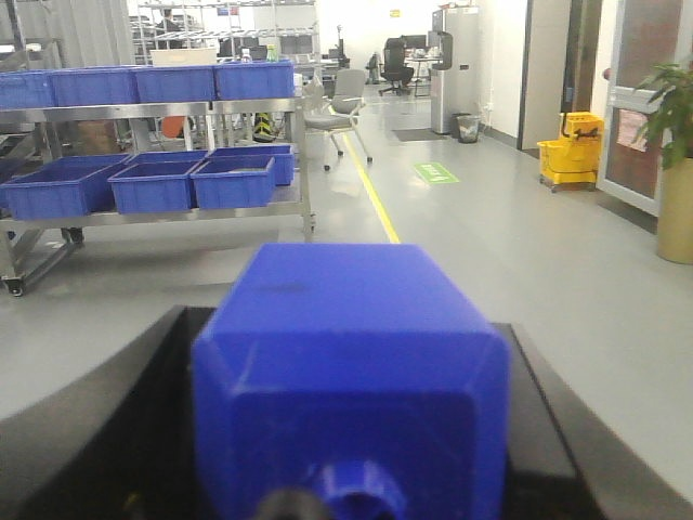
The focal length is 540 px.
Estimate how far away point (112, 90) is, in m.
2.33
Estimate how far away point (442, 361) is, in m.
0.07
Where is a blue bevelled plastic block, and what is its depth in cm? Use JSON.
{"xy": [350, 376], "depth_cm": 6.8}
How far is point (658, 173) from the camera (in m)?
2.87
